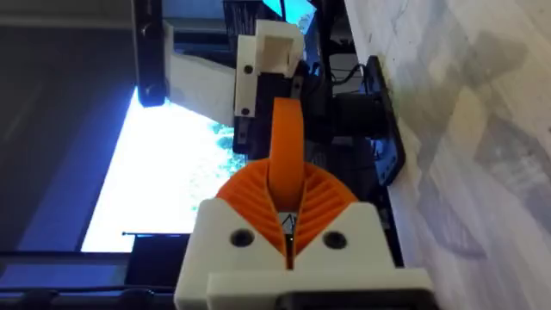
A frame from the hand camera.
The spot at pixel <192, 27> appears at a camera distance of 3.5 metres.
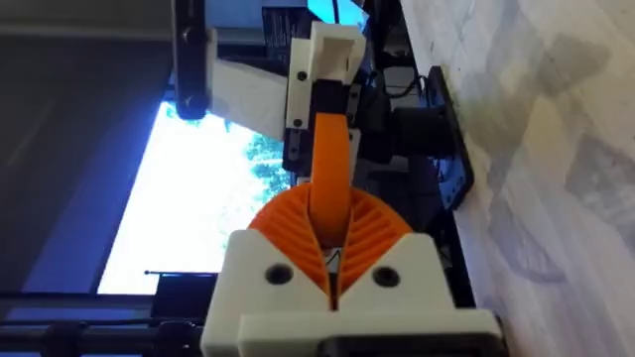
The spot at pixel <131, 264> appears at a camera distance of 2.5 metres.
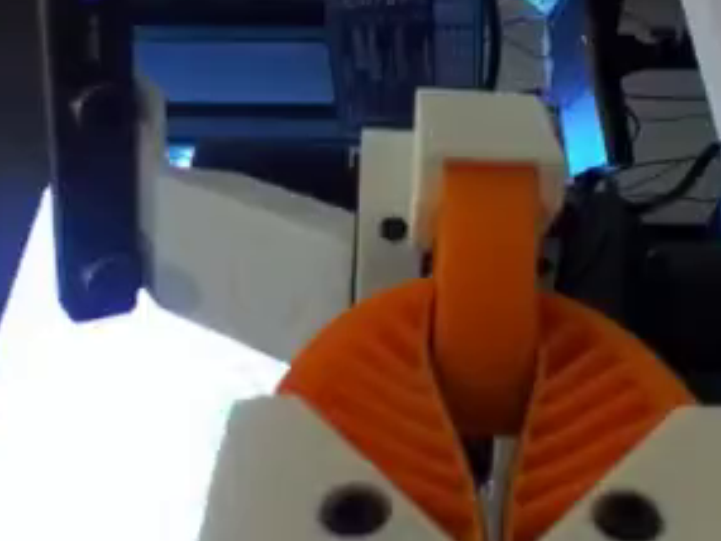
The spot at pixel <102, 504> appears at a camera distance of 2.7 metres.
